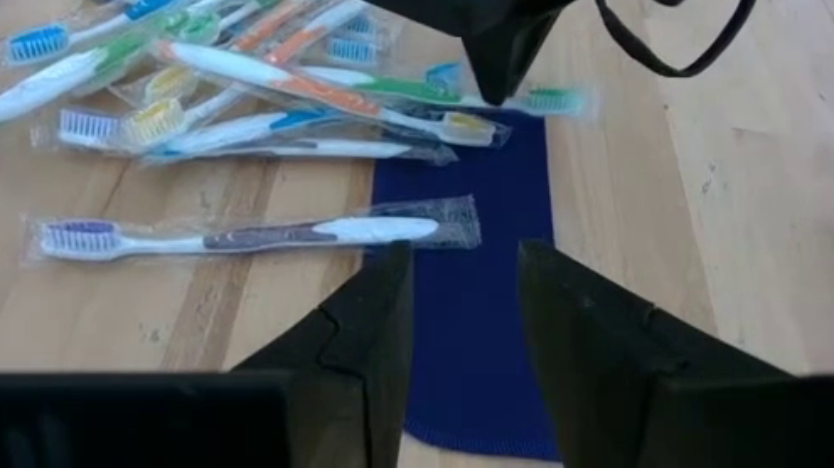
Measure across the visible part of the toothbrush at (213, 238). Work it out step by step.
True size: about 17.2 cm
Edges: (41, 241), (426, 236)
Size in the image = sqrt((426 - 41)^2 + (241 - 236)^2) = 385 px
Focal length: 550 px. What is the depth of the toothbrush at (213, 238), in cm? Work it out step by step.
Distance = focal length * true size / size in the image = 550 * 17.2 / 385 = 24.6 cm
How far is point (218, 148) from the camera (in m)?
0.269
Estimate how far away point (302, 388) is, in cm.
3.6
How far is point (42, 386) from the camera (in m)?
0.035
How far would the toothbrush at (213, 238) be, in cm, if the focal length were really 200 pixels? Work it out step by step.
Distance = focal length * true size / size in the image = 200 * 17.2 / 385 = 8.9 cm
